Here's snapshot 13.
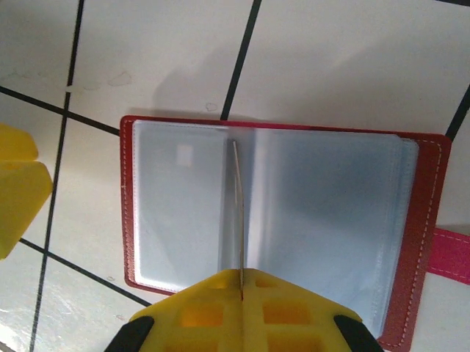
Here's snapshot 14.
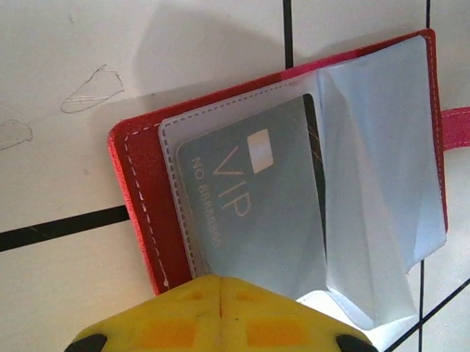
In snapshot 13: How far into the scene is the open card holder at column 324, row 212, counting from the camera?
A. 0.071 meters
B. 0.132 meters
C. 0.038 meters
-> B
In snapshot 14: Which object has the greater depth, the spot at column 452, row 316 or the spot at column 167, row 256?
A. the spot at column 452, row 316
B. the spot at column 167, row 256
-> A
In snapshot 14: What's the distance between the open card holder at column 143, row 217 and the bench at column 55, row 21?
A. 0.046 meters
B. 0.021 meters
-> A
